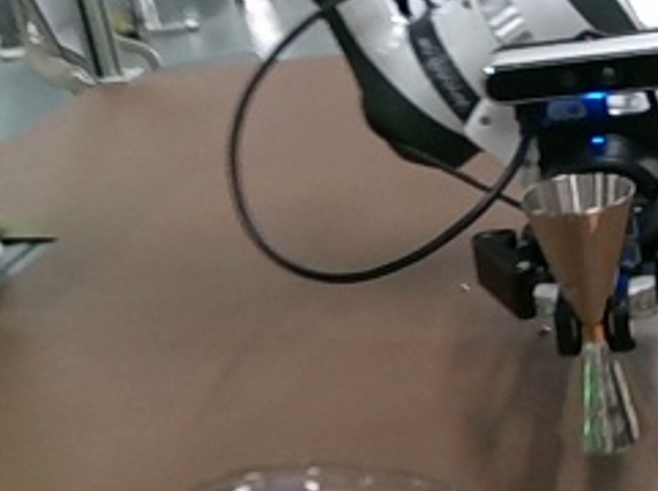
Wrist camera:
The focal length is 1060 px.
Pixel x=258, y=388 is zero centimetres above the table.
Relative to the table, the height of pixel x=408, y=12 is twenty-one centimetres.
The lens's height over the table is thirty-four centimetres.
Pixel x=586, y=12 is twenty centimetres above the table.
